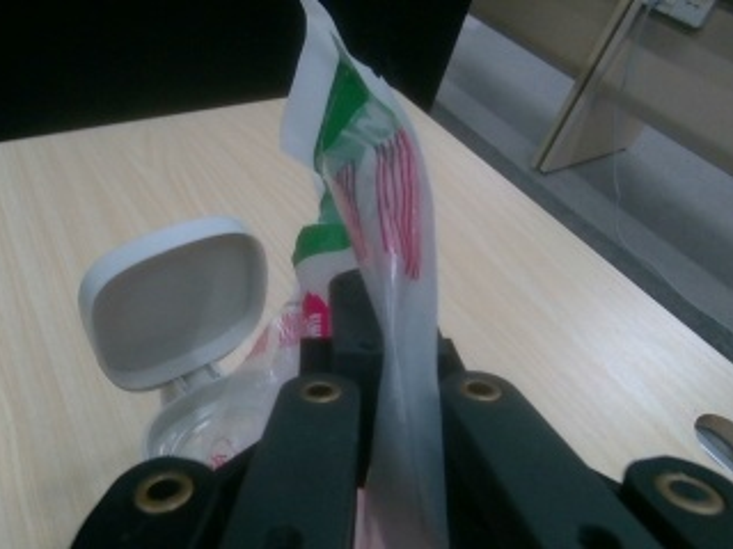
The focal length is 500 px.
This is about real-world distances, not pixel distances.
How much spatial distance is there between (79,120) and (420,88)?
3.069 ft

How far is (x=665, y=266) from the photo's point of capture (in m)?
1.609

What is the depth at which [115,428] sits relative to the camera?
0.961 feet

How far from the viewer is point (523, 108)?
2024 mm

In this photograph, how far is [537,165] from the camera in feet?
5.767

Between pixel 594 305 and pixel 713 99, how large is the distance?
1243 mm

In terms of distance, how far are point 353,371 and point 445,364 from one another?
0.049 ft

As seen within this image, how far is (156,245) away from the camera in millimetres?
167

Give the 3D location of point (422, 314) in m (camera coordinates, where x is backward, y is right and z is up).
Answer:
(-0.086, 0.009, -0.007)

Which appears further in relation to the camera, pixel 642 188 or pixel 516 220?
pixel 642 188

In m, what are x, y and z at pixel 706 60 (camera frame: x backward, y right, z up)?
(-1.357, 0.872, 0.552)

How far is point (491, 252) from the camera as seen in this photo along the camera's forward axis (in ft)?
1.610

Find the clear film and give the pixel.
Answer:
[376, 172]

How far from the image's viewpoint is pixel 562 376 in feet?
1.335

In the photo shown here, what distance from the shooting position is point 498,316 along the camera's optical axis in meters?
0.435

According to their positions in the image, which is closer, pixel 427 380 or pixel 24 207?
pixel 427 380

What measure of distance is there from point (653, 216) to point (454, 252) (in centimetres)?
158.5

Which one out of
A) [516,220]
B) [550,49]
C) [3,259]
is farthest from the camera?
[550,49]
